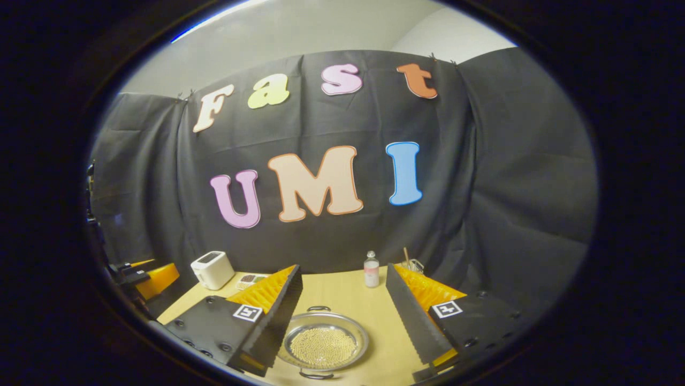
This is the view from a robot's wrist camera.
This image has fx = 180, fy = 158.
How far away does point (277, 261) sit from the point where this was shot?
29.2 inches
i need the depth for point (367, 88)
25.7 inches
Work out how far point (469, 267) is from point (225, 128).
59.9 inches
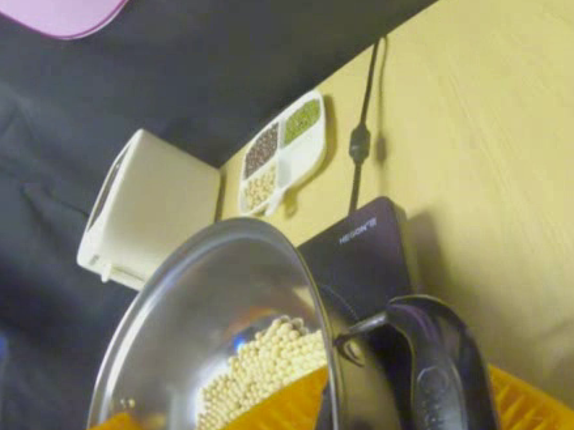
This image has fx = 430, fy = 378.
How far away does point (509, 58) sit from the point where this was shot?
12.0 inches
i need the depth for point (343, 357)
4.9 inches
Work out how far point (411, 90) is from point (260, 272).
10.6 inches
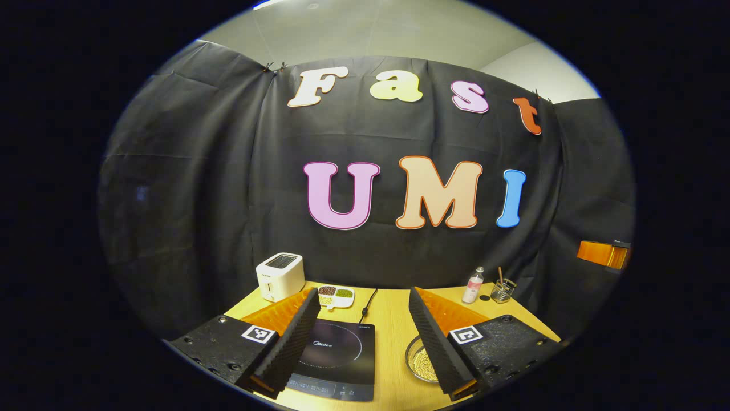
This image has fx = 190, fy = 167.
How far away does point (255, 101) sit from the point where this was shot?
25.4 inches
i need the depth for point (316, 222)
28.2 inches
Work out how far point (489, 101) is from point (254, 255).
56.1 inches
